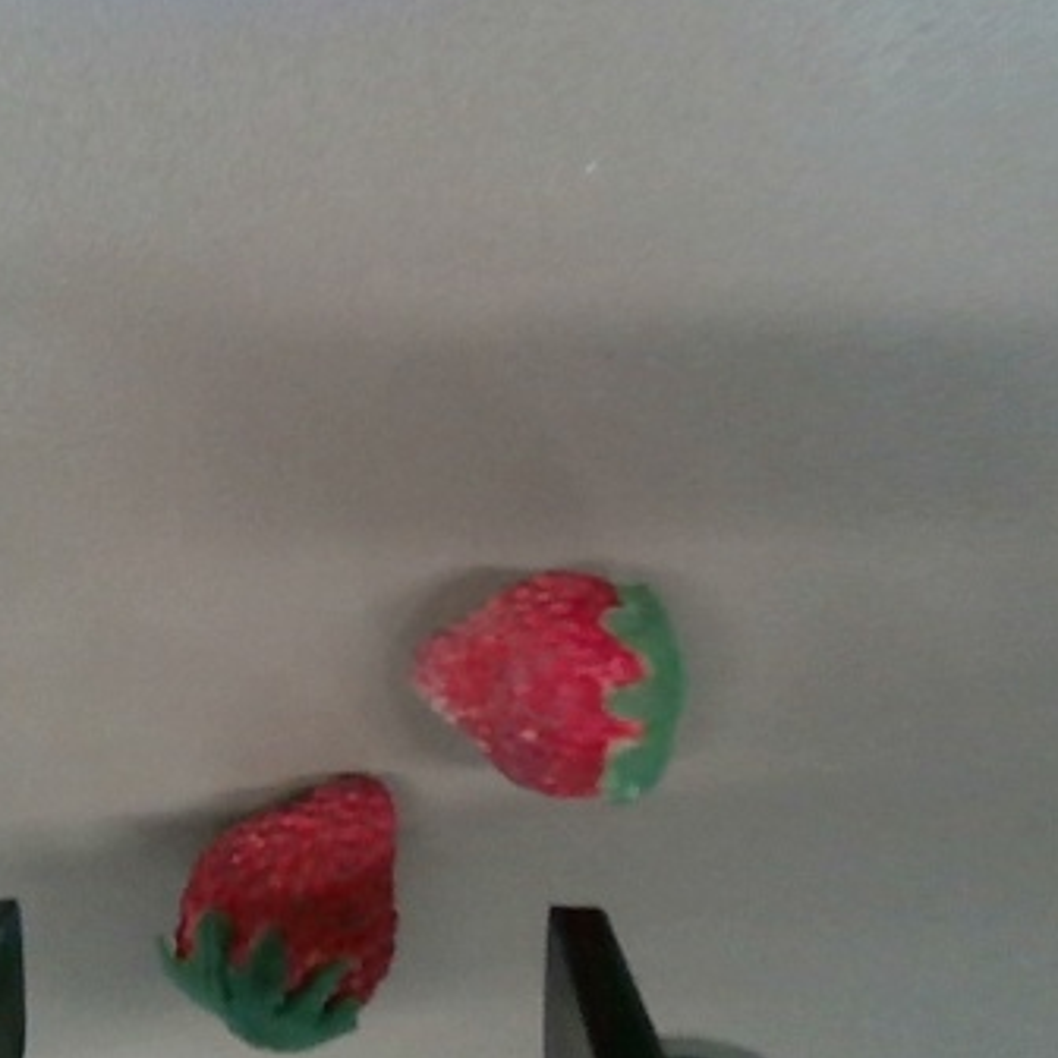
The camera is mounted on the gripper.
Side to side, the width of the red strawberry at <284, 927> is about 3.0 cm.
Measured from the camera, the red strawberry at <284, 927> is 16.9 cm away.
